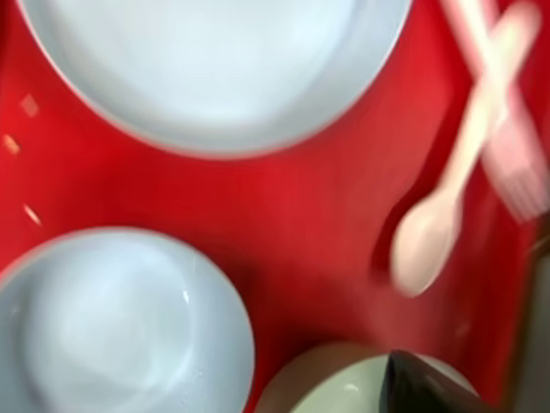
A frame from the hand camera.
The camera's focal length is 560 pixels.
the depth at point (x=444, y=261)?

Somewhere near 32.8 centimetres.

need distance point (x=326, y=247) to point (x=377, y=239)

3.0 centimetres

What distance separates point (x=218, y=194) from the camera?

About 27.3 centimetres from the camera.

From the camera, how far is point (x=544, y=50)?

The depth is 32.3 centimetres.

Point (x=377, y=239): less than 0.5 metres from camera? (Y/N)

Y.

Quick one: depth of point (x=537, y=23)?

It's about 32.2 centimetres away.

